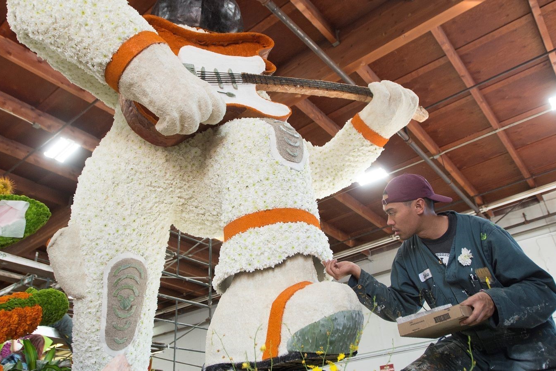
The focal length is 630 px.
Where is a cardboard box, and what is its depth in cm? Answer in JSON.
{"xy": [436, 323], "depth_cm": 207.4}
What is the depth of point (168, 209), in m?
2.51
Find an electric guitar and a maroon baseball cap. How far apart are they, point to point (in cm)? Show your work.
Electric guitar: at (241, 92), depth ~ 260.8 cm
Maroon baseball cap: at (410, 190), depth ~ 281.3 cm
Difference across the image ~ 85.2 cm
Depth difference = 281.3 - 260.8 = 20.5 cm
Straight-line distance = sqrt(difference across the image**2 + depth difference**2) = sqrt(85.2**2 + 20.5**2) = 87.6 cm
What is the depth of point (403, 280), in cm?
275.0
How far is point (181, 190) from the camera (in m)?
2.52
